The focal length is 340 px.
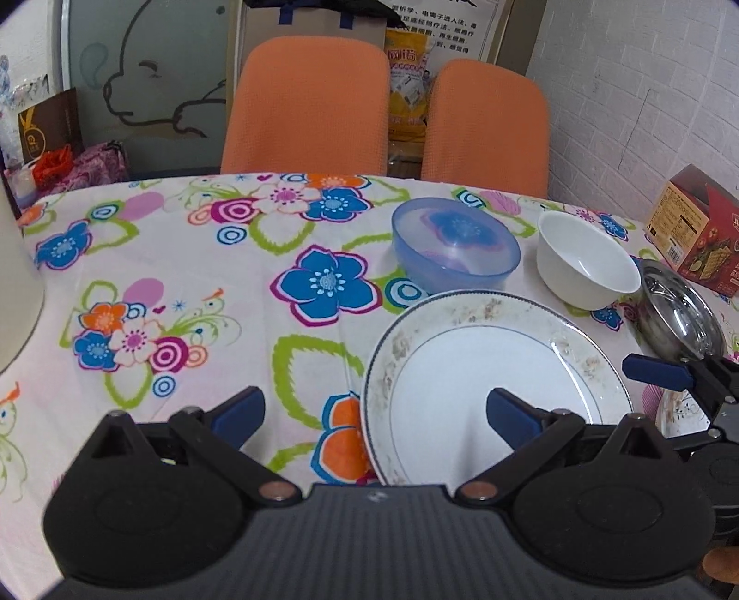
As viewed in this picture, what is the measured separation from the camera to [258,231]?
0.911 ft

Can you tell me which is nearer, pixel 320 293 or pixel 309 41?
pixel 320 293

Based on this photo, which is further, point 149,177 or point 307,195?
point 149,177

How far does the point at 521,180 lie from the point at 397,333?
81.9 cm

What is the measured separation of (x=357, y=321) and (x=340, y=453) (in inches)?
3.62

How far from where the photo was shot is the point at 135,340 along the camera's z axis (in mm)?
184

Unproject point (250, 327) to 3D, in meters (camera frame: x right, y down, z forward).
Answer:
(-0.085, 0.013, 0.210)

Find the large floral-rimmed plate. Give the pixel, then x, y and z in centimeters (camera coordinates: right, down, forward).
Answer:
(485, 369), at (6.7, 4.0, 21.4)

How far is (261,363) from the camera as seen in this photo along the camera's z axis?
0.19 meters

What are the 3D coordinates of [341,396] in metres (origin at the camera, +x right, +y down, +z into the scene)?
(-0.023, 0.051, 0.189)

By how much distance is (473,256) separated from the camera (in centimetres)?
26.9

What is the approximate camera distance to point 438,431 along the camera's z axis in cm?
18.1

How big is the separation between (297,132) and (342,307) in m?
0.60

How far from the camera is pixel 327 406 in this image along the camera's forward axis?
0.600ft

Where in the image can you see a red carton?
(693, 226)

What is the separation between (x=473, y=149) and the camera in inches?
30.38

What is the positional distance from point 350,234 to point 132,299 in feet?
0.62

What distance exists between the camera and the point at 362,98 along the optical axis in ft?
2.11

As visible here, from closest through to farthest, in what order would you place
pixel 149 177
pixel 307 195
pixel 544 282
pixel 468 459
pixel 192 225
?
pixel 468 459, pixel 192 225, pixel 544 282, pixel 307 195, pixel 149 177
